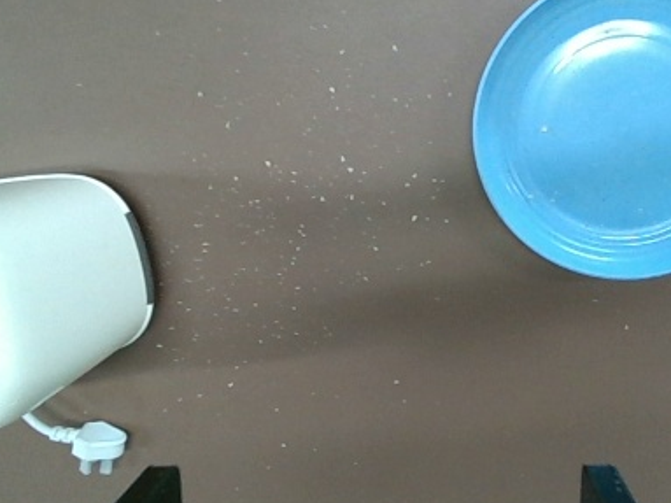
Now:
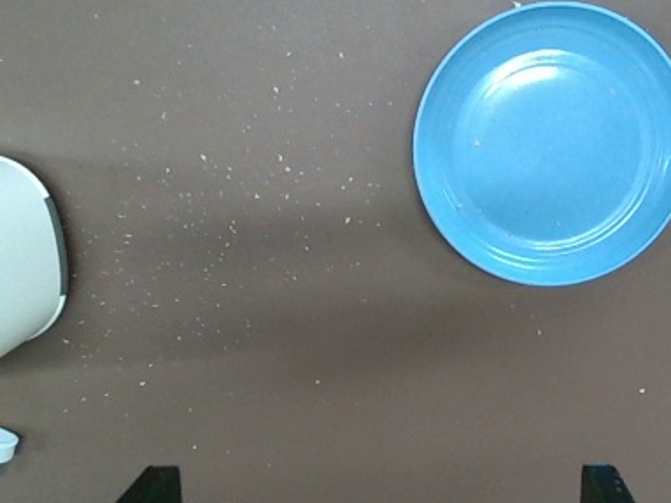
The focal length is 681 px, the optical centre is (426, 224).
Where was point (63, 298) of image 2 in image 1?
[151, 307]
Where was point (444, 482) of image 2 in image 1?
[532, 483]
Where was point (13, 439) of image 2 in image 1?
[122, 436]
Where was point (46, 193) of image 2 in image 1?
[127, 208]
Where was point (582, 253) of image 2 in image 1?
[668, 241]
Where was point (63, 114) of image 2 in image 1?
[137, 131]
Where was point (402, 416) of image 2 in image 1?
[484, 415]
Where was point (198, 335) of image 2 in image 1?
[278, 337]
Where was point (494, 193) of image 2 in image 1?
[567, 181]
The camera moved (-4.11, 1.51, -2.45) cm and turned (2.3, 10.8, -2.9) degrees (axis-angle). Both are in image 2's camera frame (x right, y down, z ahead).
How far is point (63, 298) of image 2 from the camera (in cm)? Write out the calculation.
In image 1: (151, 307)
Lens distortion: small
With the camera's turn undone = (151, 307) rotated by (-2.3, -10.8, 2.9) degrees = (-20, 326)
Parallax in x = -20 − 63 = -83 px
Pixels from centre = -20 − 426 = -446 px
Depth = (focal length × move right − pixels from centre × move ahead) / parallax = (681 × (-4.11) − (-446) × (-2.45)) / (-83) = (-2798.91 − 1092.7) / (-83) = -3891.61 / (-83) = 46.9 cm
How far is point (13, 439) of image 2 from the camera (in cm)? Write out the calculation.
In image 1: (122, 436)
Lens distortion: small
With the camera's turn undone = (122, 436) rotated by (-2.3, -10.8, 2.9) degrees = (-67, 472)
Parallax in x = -67 − 13 = -80 px
Pixels from centre = -67 − 426 = -493 px
Depth = (focal length × move right − pixels from centre × move ahead) / parallax = (681 × (-4.11) − (-493) × (-2.45)) / (-80) = (-2798.91 − 1207.85) / (-80) = -4006.76 / (-80) = 50.1 cm
